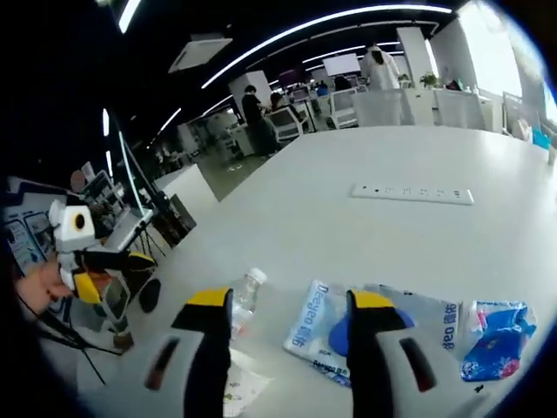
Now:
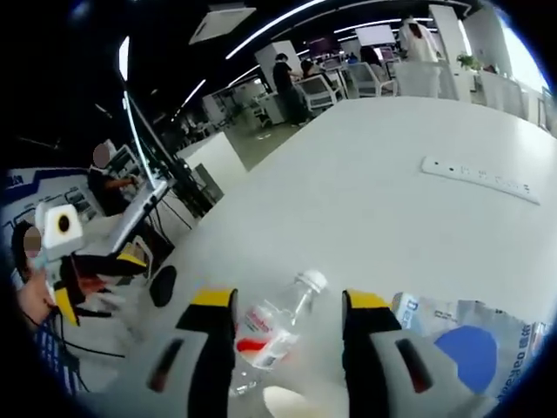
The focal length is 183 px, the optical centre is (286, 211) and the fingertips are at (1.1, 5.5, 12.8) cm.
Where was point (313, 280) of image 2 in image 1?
[256, 275]
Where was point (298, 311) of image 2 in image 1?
[246, 295]
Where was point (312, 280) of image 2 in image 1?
[255, 275]
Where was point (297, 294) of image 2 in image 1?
[246, 286]
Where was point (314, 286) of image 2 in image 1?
[257, 279]
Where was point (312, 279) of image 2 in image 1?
[255, 274]
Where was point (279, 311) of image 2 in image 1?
[236, 301]
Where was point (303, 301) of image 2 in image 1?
[249, 289]
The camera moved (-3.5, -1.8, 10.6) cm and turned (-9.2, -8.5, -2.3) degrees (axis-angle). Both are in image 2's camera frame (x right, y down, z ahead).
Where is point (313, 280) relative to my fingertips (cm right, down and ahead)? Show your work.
Same point in image 1: (256, 275)
Lens distortion: small
Corrected for the turn = (256, 275) rotated by (9.2, 8.5, 2.3) degrees = (282, 242)
Disparity in y = 242 − 280 = -38 px
Pixels from centre = 242 − 211 = 31 px
Depth = (focal length × move down − pixels from centre × move ahead) / disparity = (183 × (-1.8) − 31 × 10.6) / (-38) = (-329.4 − 328.6) / (-38) = -658 / (-38) = 17.3 cm
Right of the camera ≈ 2.7 cm
Down from the camera ≈ 6.9 cm
From the fingertips = (right, down, depth) − fingertips = (2.7, 6.9, 17.3) − (1.1, 5.5, 12.8) = (1.6, 1.4, 4.5) cm
Between the fingers? no
